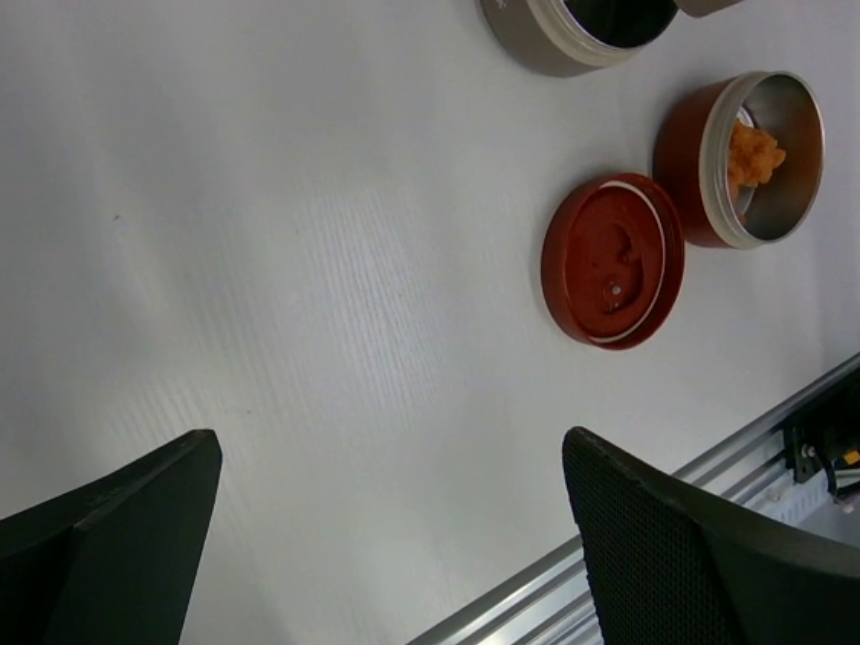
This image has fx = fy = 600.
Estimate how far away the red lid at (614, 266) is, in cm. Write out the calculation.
Physical size ≈ 11.5 cm
Opposite edges: (614, 176), (614, 349)
Size in pixels = 349 - 176 = 173 px
Distance from the camera = focal length × physical size / size in pixels = 600 × 11.5 / 173 = 39.9 cm
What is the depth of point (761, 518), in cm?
8.9
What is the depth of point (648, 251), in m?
0.416
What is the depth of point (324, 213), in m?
0.315
